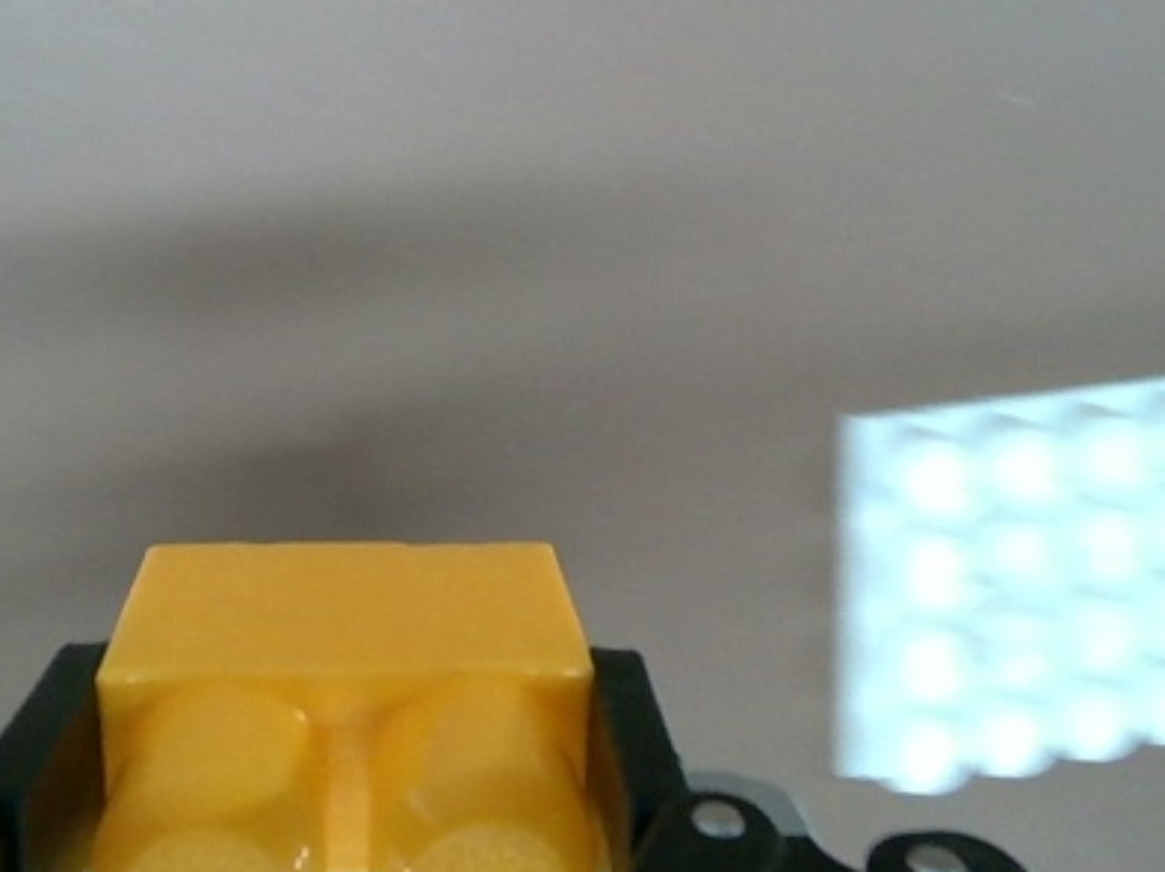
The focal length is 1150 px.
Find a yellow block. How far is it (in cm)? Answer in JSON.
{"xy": [317, 710], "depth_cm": 14.2}
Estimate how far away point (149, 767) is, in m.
0.13
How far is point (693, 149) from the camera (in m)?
0.34
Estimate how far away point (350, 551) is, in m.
0.17
